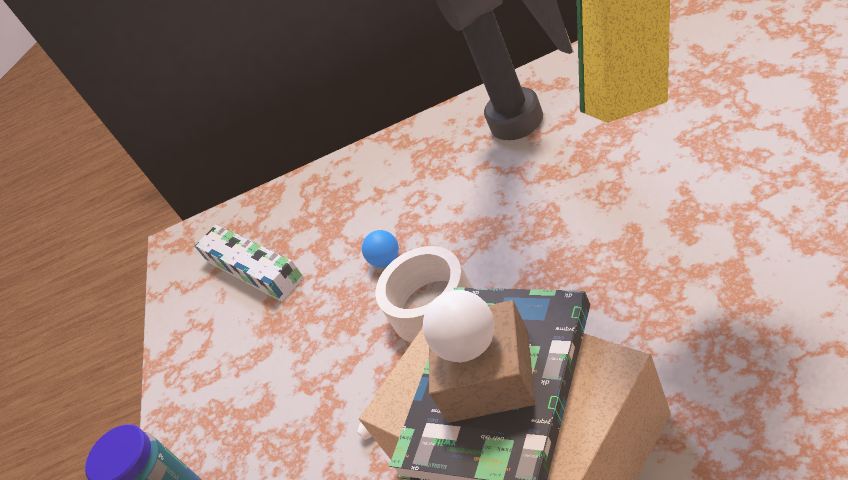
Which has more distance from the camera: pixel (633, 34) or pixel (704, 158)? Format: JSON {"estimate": "pixel (704, 158)"}
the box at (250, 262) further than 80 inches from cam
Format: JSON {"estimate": false}
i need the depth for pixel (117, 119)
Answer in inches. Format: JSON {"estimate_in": 52.5}
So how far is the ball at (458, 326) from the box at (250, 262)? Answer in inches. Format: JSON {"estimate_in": 19.6}
